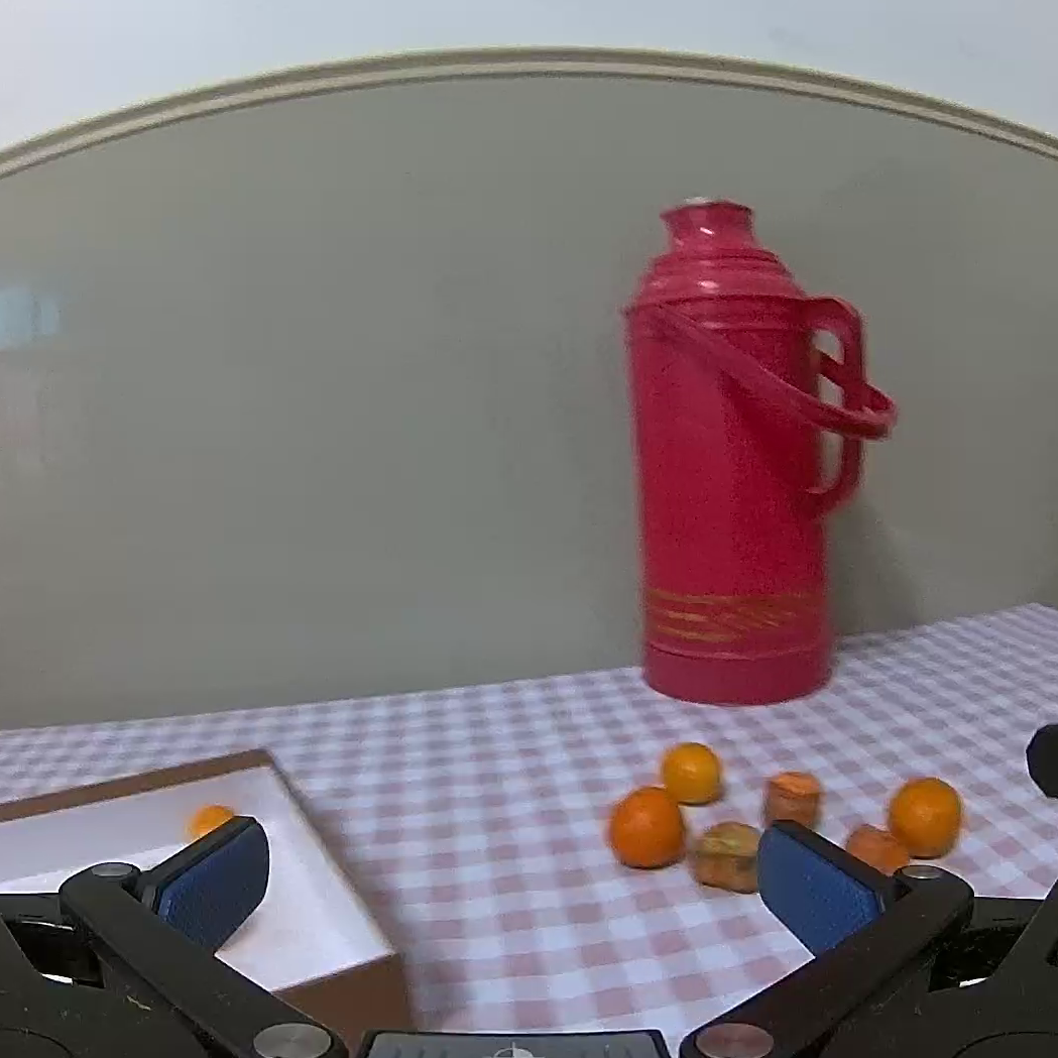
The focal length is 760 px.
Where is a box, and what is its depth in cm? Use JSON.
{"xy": [315, 945], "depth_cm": 29.8}
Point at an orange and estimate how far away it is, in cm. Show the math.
Location: (645, 822)
Endpoints: (645, 787), (645, 867)
Size in the image = 867 - 787 = 80 px
Physical size ≈ 3.8 cm
Depth = focal length · physical size / size in the image = 760 · 3.8 / 80 = 36.1 cm
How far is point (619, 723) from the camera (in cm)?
51.9
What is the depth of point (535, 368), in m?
0.60
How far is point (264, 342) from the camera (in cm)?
57.4
